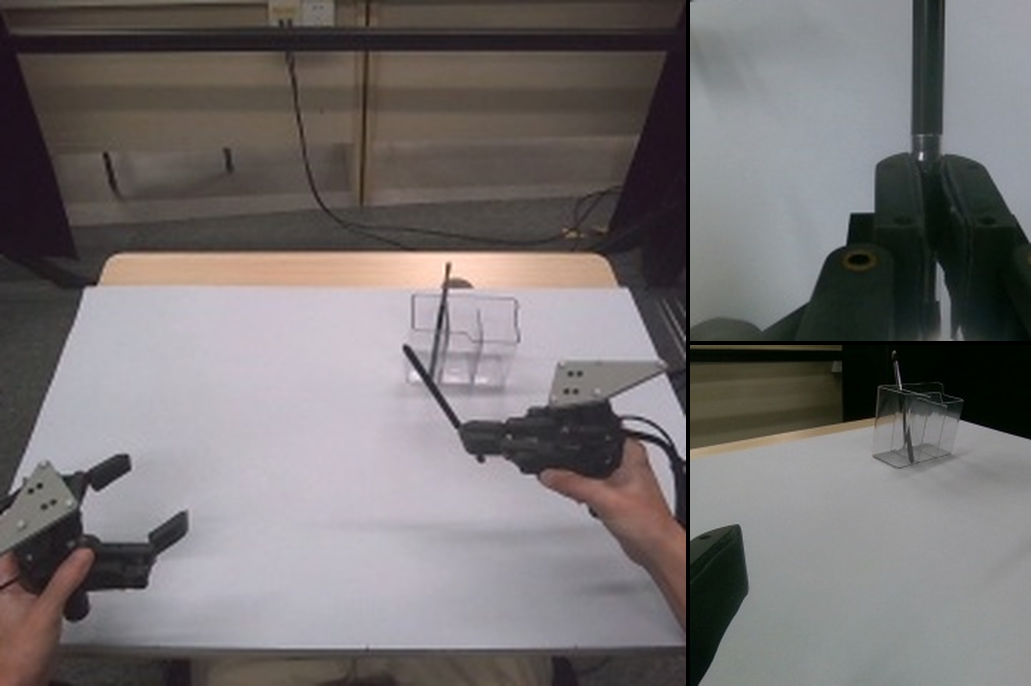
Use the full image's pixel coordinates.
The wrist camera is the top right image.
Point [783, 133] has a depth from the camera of 33.2 centimetres.
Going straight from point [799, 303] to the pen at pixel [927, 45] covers 18.0 centimetres.
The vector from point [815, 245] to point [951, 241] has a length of 18.2 centimetres.
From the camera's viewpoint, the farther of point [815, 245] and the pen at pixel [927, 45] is point [815, 245].
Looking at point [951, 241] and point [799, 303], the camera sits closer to point [951, 241].
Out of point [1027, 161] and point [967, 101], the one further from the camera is point [967, 101].
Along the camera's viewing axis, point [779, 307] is 23.1 centimetres out.
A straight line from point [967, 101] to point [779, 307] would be 20.4 centimetres long.
